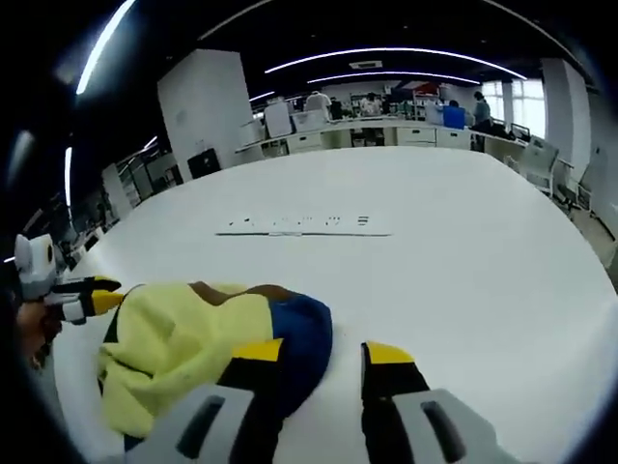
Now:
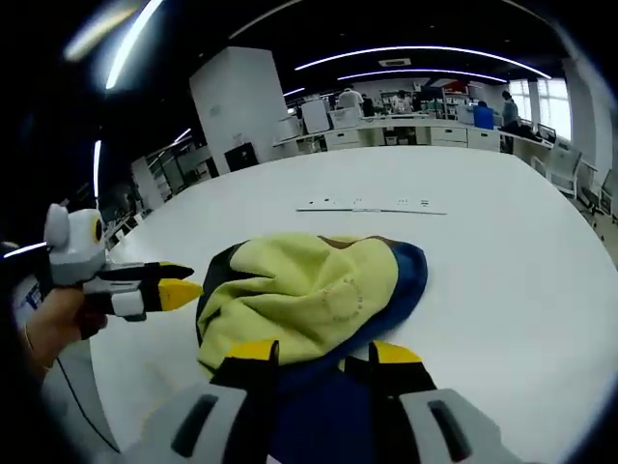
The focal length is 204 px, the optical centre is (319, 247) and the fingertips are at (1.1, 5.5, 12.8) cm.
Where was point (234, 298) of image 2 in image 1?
[111, 360]
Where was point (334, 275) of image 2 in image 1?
[181, 357]
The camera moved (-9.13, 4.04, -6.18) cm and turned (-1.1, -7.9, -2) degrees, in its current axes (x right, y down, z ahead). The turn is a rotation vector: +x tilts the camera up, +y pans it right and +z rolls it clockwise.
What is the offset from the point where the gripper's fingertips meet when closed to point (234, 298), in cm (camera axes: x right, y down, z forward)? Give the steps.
In image 1: (111, 360)
Lens distortion: too large to triangulate
Depth ≈ 17.1 cm
Right of the camera ≈ -7.8 cm
Down from the camera ≈ 4.7 cm
From the fingertips = (right, down, depth) − fingertips = (-7.8, 4.7, 17.1) − (1.1, 5.5, 12.8) = (-8.9, -0.8, 4.3) cm
Between the fingers? no
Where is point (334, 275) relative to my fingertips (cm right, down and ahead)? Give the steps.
In image 1: (181, 357)
Lens distortion: too large to triangulate
Depth ≈ 16.7 cm
Right of the camera = (x − centre x) × depth ÷ focal length = (334 − 319) × 16.7 ÷ 204 = 1.2 cm
Down from the camera = (y − centre y) × depth ÷ focal length = (275 − 247) × 16.7 ÷ 204 = 2.3 cm
From the fingertips = (right, down, depth) − fingertips = (1.2, 2.3, 16.7) − (1.1, 5.5, 12.8) = (0.1, -3.2, 3.9) cm
Between the fingers? no
